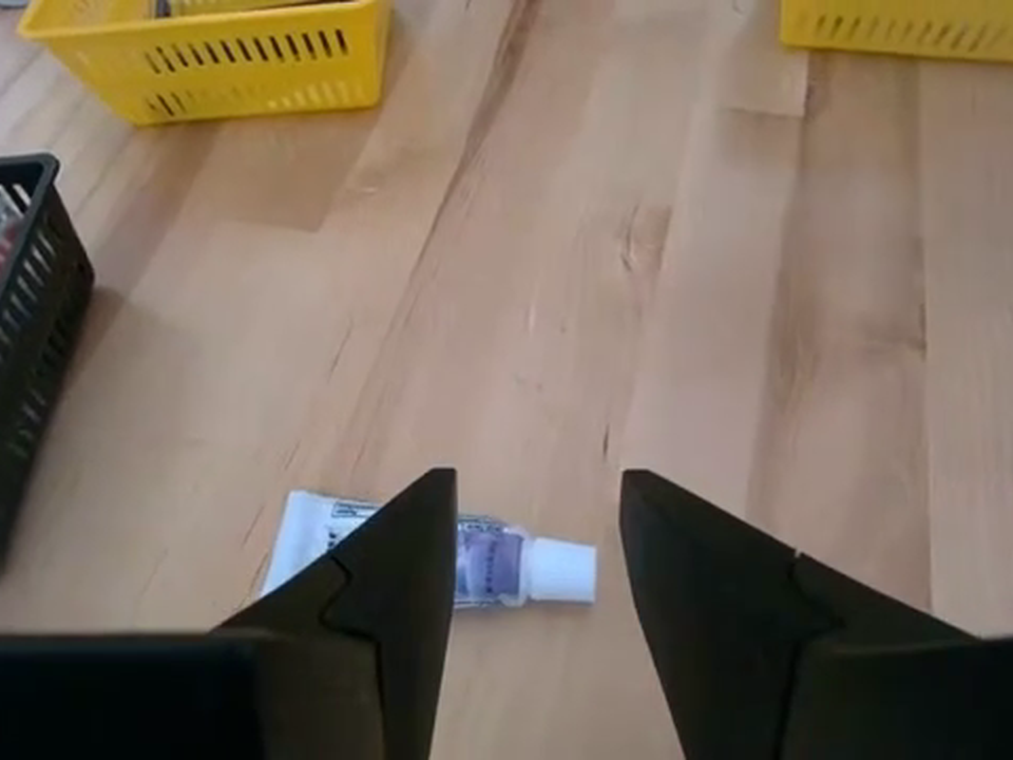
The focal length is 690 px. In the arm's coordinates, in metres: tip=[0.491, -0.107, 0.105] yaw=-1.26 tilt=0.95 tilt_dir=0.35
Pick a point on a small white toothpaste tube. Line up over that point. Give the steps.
Small white toothpaste tube: at (513, 566)
Where the gripper would land: (539, 656)
Offset right in the image ≈ -0.006 m
Offset up in the image ≈ 0.019 m
Image right, in the arm's axes = (cos(yaw), sin(yaw)) = (cos(-1.26), sin(-1.26)) = (0.306, -0.952)
Image up, in the arm's axes = (-sin(yaw), cos(yaw)) = (0.952, 0.306)
Move = offset right × image right + offset up × image up = -0.006 × (0.306, -0.952) + 0.019 × (0.952, 0.306) = (0.016, 0.012) m
Goal = tip + move = (0.491, -0.107) + (0.016, 0.012) = (0.507, -0.095) m
Distance to move = √(0.016² + 0.012²) = 0.02000 m
Lined up to begin with (within 0.02 m)? 0.02000 ≥ 0.02, so no
